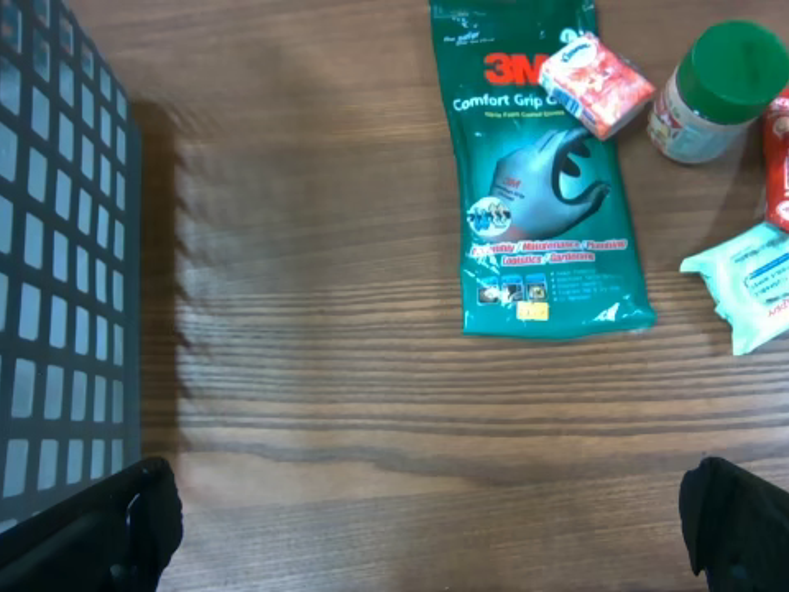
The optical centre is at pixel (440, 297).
> With the camera at the origin and axes x right, y up, z backward, what are the coordinates of the red packet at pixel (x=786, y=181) in inches?
[9.9, 3.3, -15.0]
> From the gripper camera's point of view, where exactly is the jar? Please answer with x, y, z in inches using the axes x right, y up, z backward.
[7.5, 5.7, -13.6]
